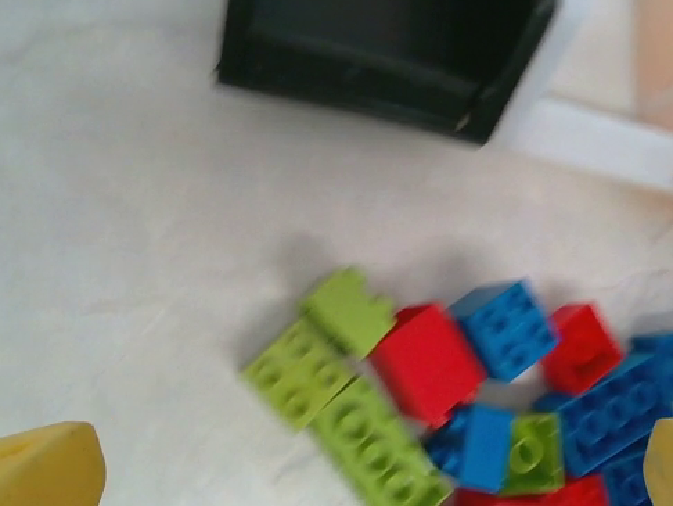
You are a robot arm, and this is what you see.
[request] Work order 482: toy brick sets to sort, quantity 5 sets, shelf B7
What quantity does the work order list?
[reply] 5 sets
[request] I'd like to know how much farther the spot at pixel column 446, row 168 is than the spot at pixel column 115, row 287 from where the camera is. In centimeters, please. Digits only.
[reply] 4.7
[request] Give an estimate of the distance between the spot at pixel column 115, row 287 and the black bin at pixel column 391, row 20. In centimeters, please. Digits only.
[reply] 17.8
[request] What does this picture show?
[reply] It shows a slightly blurry view from a gripper of colourful toy bricks on a light surface, with a black box-like object behind them.
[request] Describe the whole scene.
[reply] A pile of green, red and blue toy building bricks lies on a pale surface, mostly toward the lower right. A black, box-like object sits at the top, next to something white. Yellow gripper tips show at the lower left and right edges.
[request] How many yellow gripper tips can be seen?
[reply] Two yellow gripper tips can be seen.
